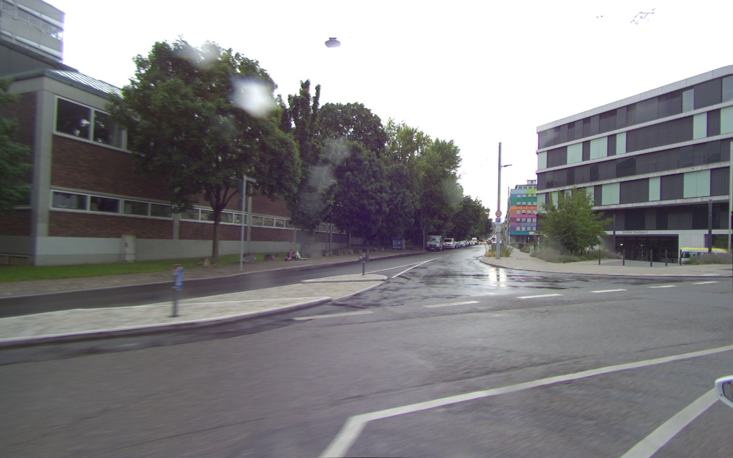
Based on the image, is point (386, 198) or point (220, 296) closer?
point (220, 296)

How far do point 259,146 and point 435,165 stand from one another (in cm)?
4450

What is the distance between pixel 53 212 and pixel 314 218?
14856 millimetres

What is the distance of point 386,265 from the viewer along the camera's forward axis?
2027cm

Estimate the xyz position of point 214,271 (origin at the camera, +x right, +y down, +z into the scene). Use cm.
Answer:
(-647, 160, 1572)

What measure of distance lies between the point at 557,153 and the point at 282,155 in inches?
2321

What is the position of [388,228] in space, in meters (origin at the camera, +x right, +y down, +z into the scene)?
(2.24, -0.39, 44.88)

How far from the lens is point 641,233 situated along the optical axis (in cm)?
5648

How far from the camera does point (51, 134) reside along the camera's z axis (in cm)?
1675

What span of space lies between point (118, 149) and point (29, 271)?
8.99m

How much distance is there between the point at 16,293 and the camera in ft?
33.2

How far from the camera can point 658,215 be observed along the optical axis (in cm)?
5024

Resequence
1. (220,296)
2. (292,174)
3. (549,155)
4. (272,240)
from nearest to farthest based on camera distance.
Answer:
(220,296)
(292,174)
(272,240)
(549,155)

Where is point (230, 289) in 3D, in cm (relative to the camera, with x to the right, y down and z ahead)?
(-399, 160, 1083)

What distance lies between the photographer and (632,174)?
5126 cm

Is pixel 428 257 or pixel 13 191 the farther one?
pixel 428 257

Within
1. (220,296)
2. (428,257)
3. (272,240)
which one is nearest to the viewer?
(220,296)

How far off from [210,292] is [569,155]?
66.1 m

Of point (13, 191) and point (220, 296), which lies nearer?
point (220, 296)

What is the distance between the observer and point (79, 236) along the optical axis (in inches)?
706

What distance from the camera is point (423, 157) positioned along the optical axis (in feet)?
195

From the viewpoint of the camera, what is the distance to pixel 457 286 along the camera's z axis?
11445 millimetres

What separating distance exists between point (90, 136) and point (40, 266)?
706 cm
